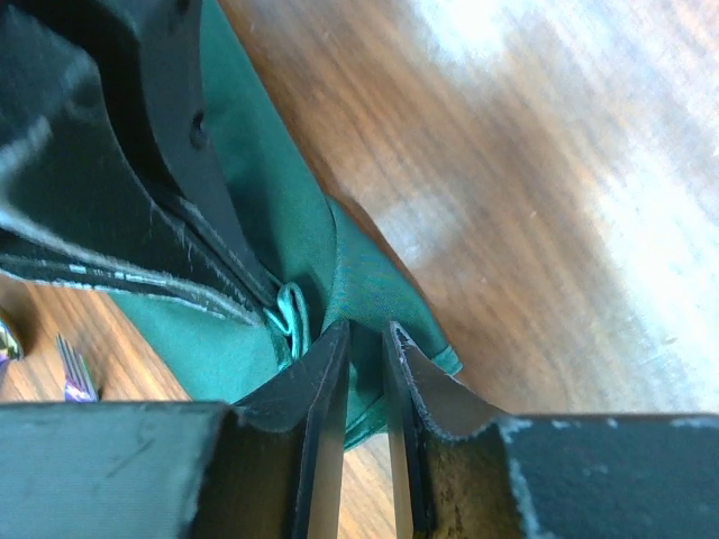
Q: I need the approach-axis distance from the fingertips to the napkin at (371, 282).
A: About 1.2 cm
